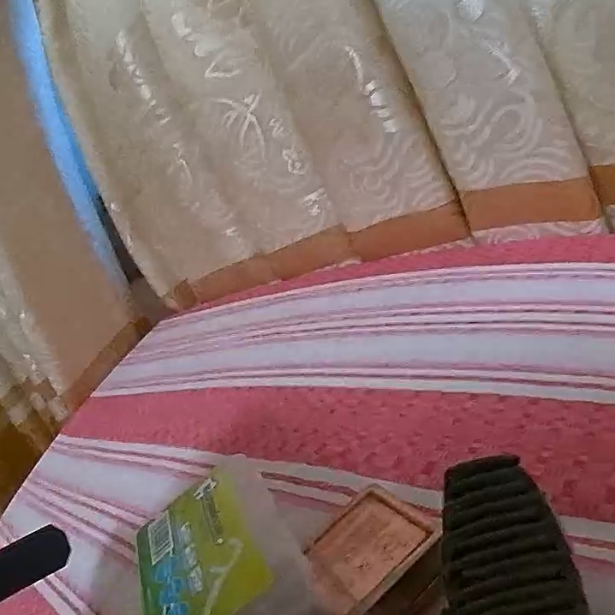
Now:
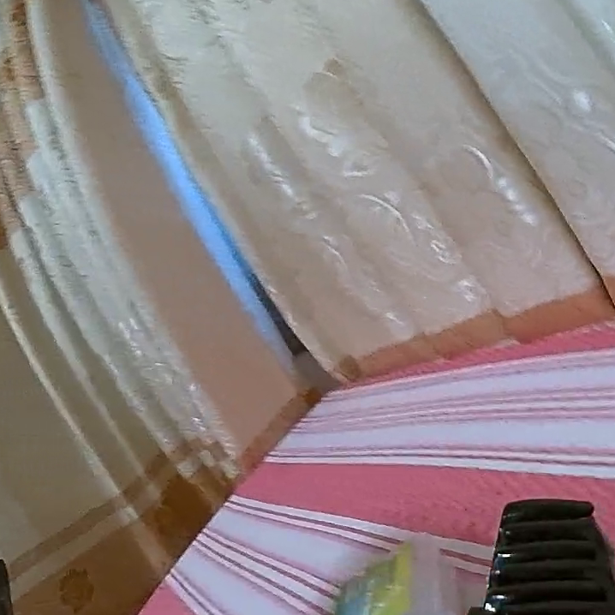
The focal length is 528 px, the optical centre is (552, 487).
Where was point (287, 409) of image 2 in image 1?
[117, 340]
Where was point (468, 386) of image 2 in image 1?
[305, 305]
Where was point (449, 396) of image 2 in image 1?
[284, 316]
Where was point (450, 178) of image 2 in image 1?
[316, 81]
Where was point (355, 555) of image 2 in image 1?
[178, 487]
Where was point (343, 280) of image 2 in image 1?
[187, 194]
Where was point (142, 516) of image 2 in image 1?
out of view
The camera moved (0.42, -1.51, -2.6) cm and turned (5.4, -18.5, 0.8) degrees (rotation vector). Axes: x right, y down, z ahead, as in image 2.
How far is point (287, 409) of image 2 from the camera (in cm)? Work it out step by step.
Same point in image 1: (117, 340)
Lens distortion: too large to triangulate
Depth ≈ 56.8 cm
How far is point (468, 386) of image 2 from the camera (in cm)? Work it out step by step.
Same point in image 1: (305, 305)
Lens distortion: too large to triangulate
Depth ≈ 40.9 cm
